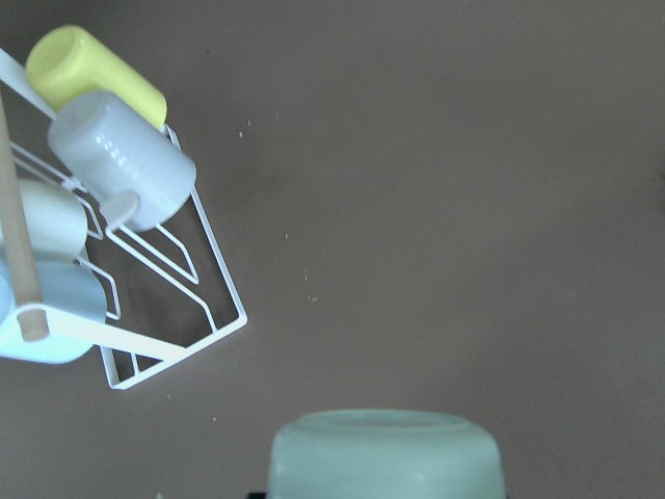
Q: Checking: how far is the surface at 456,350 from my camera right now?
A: 36.8 centimetres.
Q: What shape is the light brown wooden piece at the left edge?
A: A long, thin rod
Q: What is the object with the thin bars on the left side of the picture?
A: A wire rack holding cups
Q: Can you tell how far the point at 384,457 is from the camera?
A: It's about 9.6 centimetres away.
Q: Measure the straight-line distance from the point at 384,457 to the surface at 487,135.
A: That's roughly 37.1 centimetres.
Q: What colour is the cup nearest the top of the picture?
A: The cup nearest the top is yellow.
